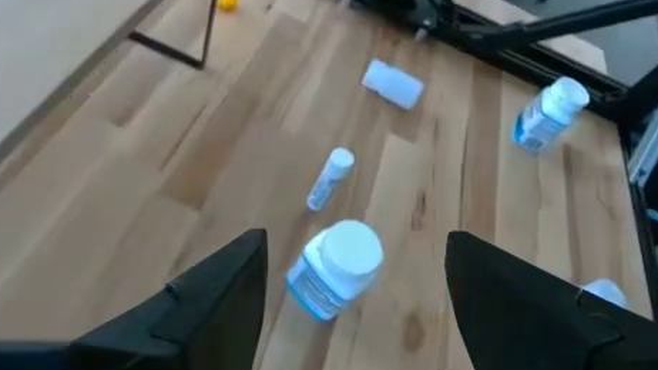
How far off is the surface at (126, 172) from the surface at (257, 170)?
110 millimeters
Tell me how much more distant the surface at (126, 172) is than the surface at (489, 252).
281 millimeters
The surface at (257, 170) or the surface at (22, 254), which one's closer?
the surface at (22, 254)
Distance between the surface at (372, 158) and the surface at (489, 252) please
380 millimeters
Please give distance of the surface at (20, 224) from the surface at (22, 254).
24 millimeters
